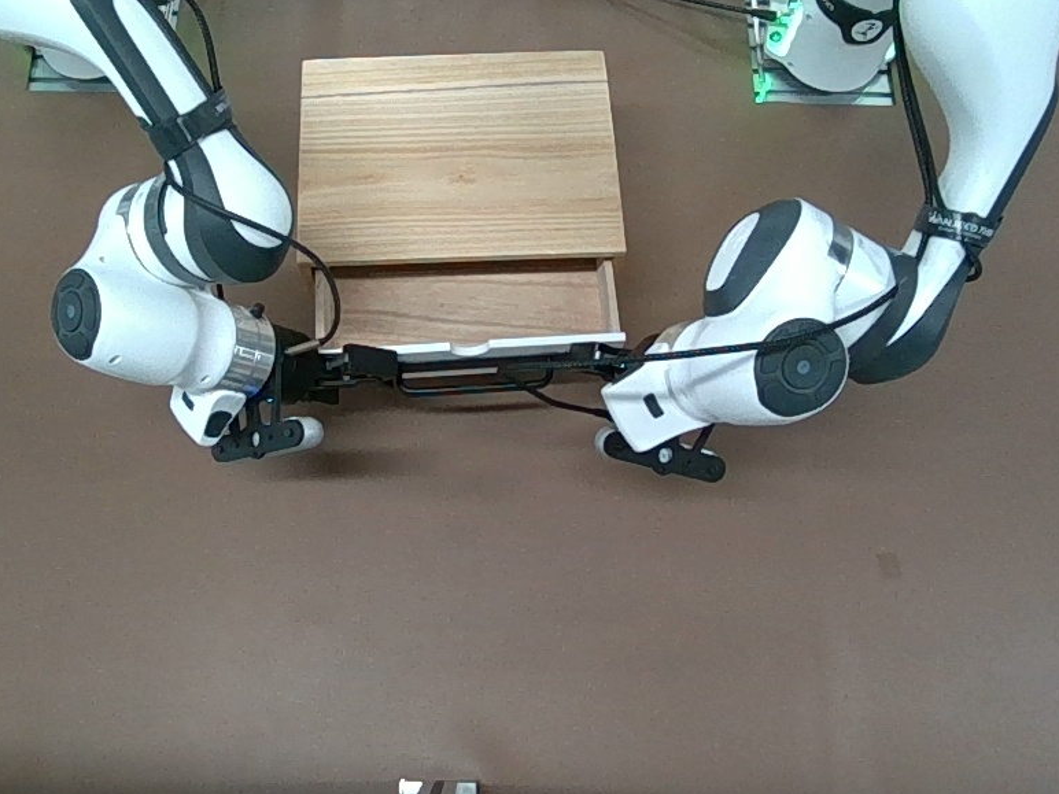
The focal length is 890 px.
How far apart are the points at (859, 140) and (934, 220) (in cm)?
62.1
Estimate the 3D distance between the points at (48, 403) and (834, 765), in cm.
101.1
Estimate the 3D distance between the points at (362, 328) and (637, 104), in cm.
54.9
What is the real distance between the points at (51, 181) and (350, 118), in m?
0.491
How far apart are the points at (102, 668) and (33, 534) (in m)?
0.182
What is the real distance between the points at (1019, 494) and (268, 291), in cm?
96.0
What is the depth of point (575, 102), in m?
1.002
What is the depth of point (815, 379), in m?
0.618
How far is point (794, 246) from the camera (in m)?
0.650
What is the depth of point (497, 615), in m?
1.031
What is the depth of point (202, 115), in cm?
67.1
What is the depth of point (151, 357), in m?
0.717
